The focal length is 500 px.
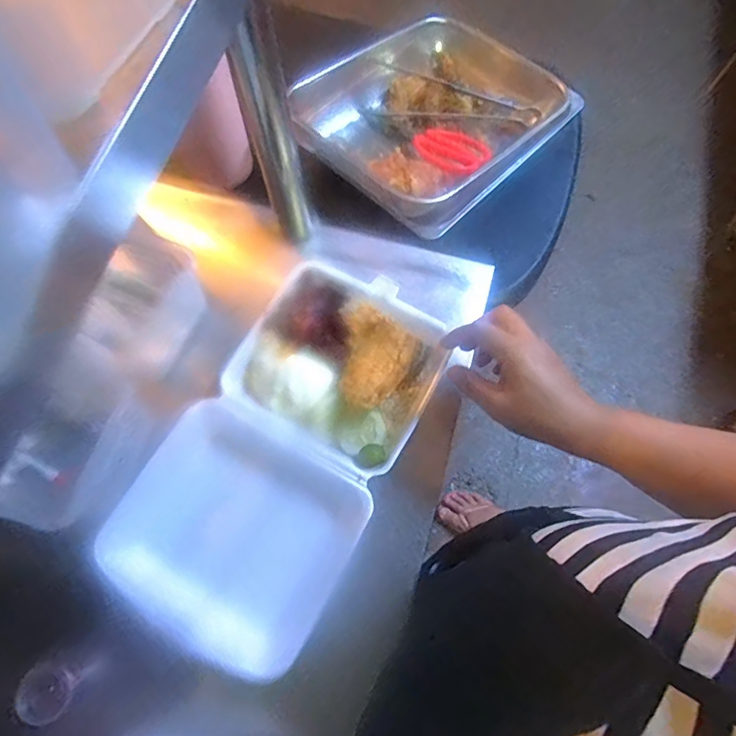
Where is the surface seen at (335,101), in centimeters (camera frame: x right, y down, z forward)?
(-4.6, -37.4, 70.8)

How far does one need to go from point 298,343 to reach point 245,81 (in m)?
0.215

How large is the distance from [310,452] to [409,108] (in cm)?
50.2

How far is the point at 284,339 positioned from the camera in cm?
47.2

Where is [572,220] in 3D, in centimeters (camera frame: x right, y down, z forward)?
(60.1, -43.2, 147.9)

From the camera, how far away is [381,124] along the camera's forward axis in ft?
2.270

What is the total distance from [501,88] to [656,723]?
0.751 meters

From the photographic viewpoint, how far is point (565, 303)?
136.4 cm

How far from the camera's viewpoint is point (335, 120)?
2.297ft

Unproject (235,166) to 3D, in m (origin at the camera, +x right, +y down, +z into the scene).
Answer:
(-0.166, -0.253, 0.632)

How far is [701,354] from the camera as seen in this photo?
1.395 metres

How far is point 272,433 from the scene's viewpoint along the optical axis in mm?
464

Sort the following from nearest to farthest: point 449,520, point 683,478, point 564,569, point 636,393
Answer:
1. point 564,569
2. point 683,478
3. point 449,520
4. point 636,393

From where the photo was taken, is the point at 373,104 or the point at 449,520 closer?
the point at 373,104

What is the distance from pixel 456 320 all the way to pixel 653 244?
1229mm

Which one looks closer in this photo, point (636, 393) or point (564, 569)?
point (564, 569)

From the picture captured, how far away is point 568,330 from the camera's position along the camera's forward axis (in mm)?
1339

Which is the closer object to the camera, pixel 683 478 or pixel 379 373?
pixel 683 478

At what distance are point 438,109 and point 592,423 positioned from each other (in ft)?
1.650

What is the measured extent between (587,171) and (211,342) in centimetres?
140.8

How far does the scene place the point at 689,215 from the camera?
1463mm

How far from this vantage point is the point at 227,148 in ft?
2.032

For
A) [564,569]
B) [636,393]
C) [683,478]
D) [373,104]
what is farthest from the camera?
[636,393]
